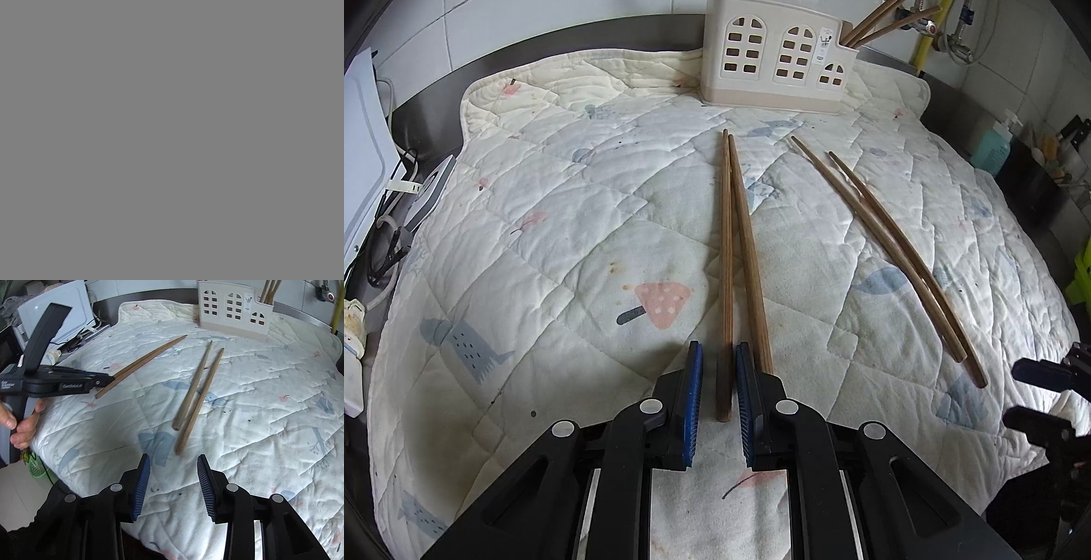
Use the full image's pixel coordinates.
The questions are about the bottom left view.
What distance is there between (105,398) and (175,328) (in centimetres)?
29.2

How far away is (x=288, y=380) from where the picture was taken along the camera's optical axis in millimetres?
213

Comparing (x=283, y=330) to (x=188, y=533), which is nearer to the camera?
(x=188, y=533)

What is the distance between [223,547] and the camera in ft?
0.300

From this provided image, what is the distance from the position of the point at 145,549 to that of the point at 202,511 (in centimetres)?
6.1

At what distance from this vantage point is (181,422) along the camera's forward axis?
0.568 feet

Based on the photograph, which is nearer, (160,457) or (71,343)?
(160,457)

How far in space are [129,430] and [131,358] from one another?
0.556 ft

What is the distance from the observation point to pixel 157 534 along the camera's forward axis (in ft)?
0.348

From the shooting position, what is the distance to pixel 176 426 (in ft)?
0.560

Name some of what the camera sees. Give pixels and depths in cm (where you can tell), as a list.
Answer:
- mat [287,411]: 17.2 cm
- white appliance [74,299]
- holder [234,309]: 28.8 cm

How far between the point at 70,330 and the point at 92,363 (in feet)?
1.123

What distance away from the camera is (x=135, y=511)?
67mm

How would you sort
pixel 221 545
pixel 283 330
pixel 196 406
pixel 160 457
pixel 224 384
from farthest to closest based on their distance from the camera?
pixel 283 330
pixel 224 384
pixel 196 406
pixel 160 457
pixel 221 545

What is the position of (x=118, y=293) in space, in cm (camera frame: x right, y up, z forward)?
(-22.0, 51.2, 45.6)

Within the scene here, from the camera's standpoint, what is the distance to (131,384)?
9.13 inches

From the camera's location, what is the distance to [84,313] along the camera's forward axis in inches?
17.82

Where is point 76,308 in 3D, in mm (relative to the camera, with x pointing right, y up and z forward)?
(-371, 432, 409)
